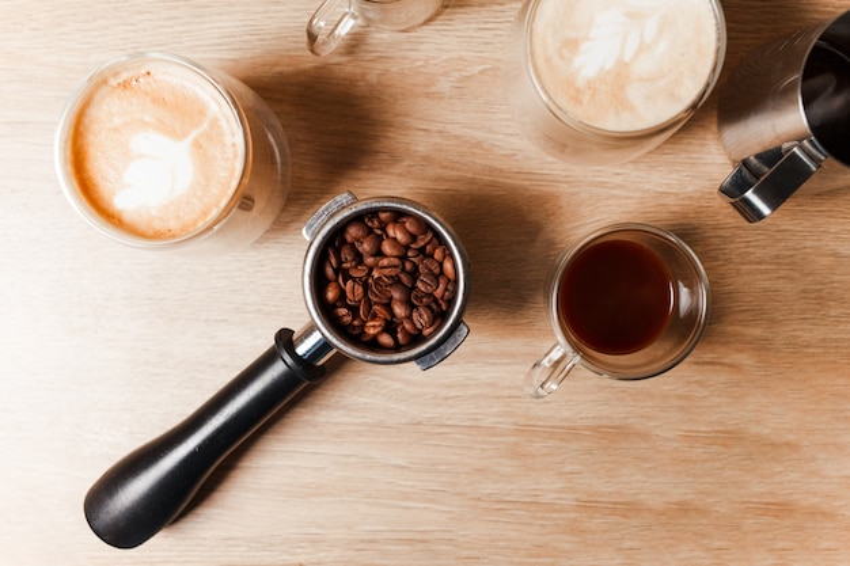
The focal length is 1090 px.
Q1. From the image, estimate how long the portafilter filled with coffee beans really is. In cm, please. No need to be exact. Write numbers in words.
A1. Nineteen centimetres.

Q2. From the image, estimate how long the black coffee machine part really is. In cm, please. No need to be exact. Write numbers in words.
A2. Thirteen centimetres.

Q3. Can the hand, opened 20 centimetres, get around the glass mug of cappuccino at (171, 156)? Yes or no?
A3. Yes.

